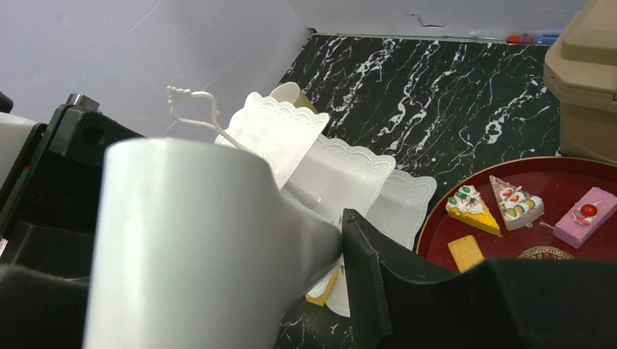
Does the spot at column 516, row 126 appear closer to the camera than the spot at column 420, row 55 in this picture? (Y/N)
Y
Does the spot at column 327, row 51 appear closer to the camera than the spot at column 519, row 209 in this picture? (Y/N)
N
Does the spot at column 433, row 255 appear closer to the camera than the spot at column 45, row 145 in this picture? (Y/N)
N
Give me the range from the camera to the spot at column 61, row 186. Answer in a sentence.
The camera sees the spot at column 61, row 186 at a depth of 13.7 cm.
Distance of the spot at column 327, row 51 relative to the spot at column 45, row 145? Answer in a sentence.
Between the spot at column 45, row 145 and the spot at column 327, row 51, the distance is 77.9 cm.
